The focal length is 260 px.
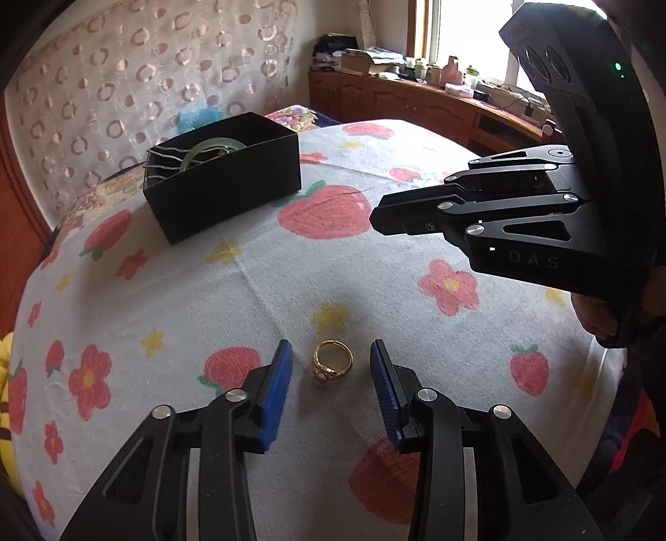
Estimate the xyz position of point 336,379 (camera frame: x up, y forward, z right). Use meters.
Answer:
(-0.048, 0.120, 0.002)

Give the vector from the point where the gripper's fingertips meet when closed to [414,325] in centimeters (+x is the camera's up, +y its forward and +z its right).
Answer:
(1.1, 0.9, 4.7)

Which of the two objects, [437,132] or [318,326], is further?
[437,132]

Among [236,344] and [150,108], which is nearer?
[236,344]

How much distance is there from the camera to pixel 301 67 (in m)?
1.57

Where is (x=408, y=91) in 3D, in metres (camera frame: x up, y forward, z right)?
(1.092, 1.117, 0.431)

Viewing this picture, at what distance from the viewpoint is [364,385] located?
0.389ft

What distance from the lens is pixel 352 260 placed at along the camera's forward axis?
0.556 feet

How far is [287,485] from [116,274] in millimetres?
206

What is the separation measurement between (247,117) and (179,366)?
26.6 centimetres

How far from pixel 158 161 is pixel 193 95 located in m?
1.88

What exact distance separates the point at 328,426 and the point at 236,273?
111 millimetres

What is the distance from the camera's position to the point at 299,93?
173.8 cm

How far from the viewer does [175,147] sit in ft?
0.70

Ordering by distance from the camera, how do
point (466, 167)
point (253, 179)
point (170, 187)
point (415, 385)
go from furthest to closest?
1. point (466, 167)
2. point (253, 179)
3. point (170, 187)
4. point (415, 385)

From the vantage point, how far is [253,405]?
75 mm

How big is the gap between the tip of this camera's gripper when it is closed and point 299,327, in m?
0.02

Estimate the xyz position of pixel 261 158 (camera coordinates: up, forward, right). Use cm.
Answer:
(9.6, 17.6, -5.5)

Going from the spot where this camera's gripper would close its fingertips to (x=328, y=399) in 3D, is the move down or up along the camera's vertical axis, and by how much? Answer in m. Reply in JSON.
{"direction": "down", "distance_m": 0.021}

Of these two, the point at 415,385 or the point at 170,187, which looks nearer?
the point at 415,385

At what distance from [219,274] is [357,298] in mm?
93

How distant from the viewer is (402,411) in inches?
2.82

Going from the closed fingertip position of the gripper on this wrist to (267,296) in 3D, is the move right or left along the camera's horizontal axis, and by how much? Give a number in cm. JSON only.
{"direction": "left", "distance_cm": 3.9}

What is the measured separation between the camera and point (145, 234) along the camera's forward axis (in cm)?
19.2

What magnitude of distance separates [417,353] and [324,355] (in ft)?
0.16

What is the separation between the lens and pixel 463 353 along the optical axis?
5.02 inches

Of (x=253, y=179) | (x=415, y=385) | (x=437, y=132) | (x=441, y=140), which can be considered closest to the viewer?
(x=415, y=385)
